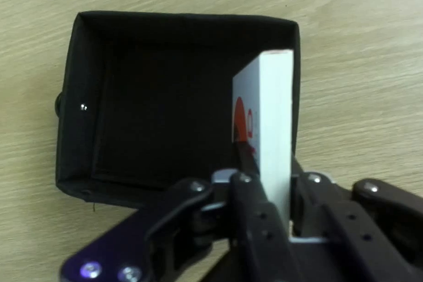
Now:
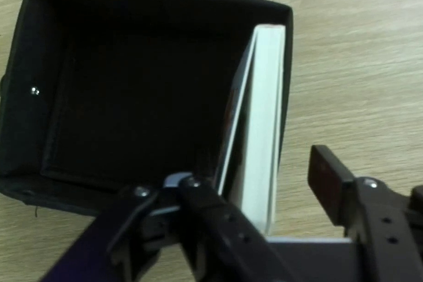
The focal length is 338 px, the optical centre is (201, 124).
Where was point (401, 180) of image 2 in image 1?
[417, 182]
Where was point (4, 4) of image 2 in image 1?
[57, 38]
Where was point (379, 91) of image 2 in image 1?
[393, 101]
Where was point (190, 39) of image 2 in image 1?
[219, 62]
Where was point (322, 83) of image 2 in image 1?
[340, 96]
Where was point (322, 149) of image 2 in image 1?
moved
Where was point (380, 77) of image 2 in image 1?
[395, 88]
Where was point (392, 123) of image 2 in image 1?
[407, 131]
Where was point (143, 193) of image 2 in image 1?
on the gripper
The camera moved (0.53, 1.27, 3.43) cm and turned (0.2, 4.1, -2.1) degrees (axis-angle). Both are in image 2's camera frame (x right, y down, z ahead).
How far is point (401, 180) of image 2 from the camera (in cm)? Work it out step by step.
Match in image 1: (417, 182)
Lens distortion: small
With the camera's turn undone = (417, 182) rotated by (-0.2, -4.1, 2.1) degrees = (382, 188)
Parallax in x = 382 − 401 = -19 px
Pixels from centre = 382 − 201 = 181 px
Depth = (focal length × move right − pixels from centre × move ahead) / parallax = (338 × 0.53 − 181 × 3.43) / (-19) = (179.14 − 620.83) / (-19) = -441.69 / (-19) = 23.2 cm
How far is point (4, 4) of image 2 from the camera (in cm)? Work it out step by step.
Match in image 1: (57, 38)
Lens distortion: small
With the camera's turn undone = (57, 38) rotated by (-0.2, -4.1, 2.1) degrees = (31, 31)
Parallax in x = 31 − 4 = 27 px
Pixels from centre = 31 − 201 = -170 px
Depth = (focal length × move right − pixels from centre × move ahead) / parallax = (338 × 0.53 − (-170) × 3.43) / 27 = (179.14 − (-583.1)) / 27 = 762.24 / 27 = 28.2 cm
